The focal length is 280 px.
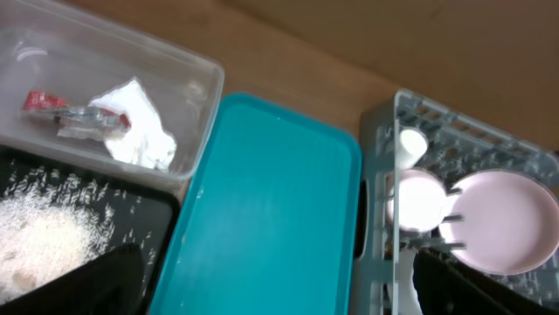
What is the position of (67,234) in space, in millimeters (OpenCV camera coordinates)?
(-285, 102, 375)

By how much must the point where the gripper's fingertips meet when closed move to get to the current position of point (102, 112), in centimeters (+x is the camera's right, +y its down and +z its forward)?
(-23.3, -9.4, 27.5)

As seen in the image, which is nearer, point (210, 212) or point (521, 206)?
point (210, 212)

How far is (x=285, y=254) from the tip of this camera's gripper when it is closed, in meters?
0.401

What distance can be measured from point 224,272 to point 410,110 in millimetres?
480

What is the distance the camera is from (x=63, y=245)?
0.370 meters

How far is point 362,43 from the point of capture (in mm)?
623

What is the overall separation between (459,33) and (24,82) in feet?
2.474

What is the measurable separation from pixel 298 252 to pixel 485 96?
60.9 centimetres

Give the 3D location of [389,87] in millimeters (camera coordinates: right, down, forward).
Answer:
(271, -175, 702)

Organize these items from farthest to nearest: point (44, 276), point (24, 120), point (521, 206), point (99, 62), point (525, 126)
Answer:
point (525, 126) > point (521, 206) > point (99, 62) > point (24, 120) > point (44, 276)

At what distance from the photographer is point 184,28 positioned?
542 mm

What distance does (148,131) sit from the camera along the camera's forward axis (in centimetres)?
42.3

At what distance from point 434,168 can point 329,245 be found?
31.0 cm

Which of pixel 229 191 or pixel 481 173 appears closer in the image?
pixel 229 191

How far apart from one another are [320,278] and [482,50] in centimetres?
56.0

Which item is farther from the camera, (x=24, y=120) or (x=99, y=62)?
(x=99, y=62)

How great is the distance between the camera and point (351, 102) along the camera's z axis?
639mm

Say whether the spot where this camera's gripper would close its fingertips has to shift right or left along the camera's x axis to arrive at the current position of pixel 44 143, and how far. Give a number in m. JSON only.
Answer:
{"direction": "left", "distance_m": 0.272}

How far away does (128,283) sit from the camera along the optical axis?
0.283ft

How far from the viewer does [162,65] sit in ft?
1.433

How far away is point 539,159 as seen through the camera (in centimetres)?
69.7

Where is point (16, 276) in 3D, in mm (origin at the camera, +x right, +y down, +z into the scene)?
(-325, 144, 345)

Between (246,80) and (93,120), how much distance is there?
0.282 metres

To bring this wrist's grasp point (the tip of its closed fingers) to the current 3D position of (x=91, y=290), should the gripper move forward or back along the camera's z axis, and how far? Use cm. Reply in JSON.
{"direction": "back", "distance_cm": 2.6}

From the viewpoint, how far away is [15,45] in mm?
416

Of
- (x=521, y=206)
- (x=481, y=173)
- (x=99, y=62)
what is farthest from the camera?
(x=481, y=173)
